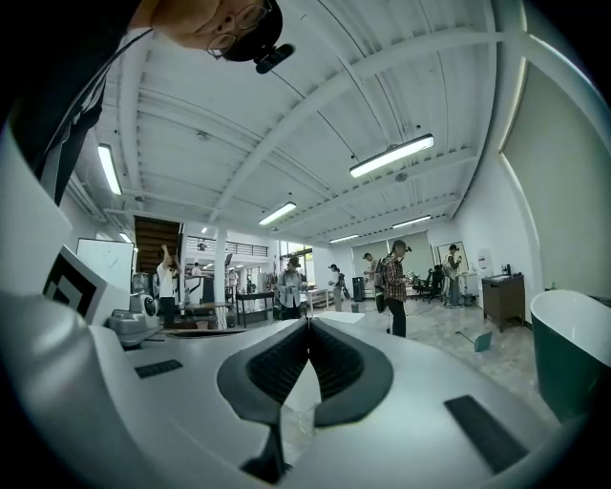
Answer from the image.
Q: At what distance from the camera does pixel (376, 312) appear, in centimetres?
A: 371.3 centimetres
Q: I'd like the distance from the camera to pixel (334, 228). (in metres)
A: 5.147 metres
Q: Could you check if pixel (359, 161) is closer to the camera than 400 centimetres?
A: Yes
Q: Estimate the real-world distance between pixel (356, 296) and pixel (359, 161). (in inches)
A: 194.5 inches
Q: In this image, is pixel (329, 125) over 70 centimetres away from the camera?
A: Yes
